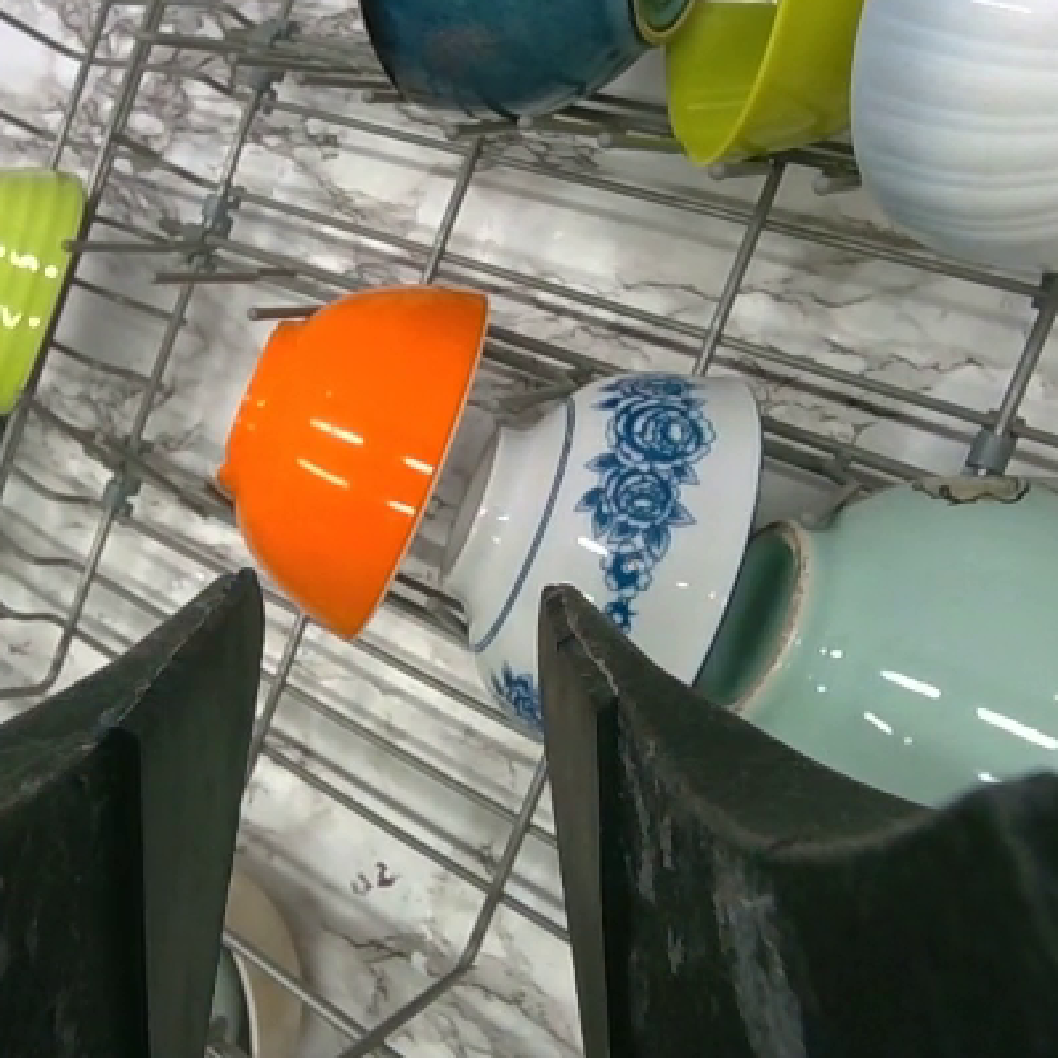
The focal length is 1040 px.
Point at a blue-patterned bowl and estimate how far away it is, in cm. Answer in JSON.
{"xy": [619, 497], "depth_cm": 24.6}
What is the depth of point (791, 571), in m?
0.233
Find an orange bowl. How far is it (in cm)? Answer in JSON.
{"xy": [359, 385], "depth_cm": 28.8}
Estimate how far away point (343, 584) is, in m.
0.293
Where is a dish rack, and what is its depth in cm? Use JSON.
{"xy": [30, 536], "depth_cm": 51.3}
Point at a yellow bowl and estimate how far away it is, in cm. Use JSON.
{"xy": [725, 78], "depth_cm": 31.3}
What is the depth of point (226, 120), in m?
0.485
